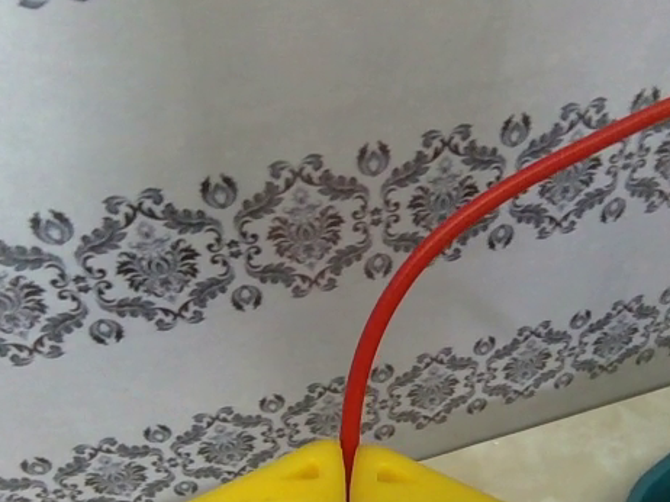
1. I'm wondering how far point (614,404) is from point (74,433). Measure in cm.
~33.9 cm
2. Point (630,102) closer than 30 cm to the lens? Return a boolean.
True
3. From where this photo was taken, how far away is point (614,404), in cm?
~38.7 cm
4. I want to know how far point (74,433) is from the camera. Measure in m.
~0.271 m
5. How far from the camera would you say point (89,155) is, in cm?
~19.1 cm
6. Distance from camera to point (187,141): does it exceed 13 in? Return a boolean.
False
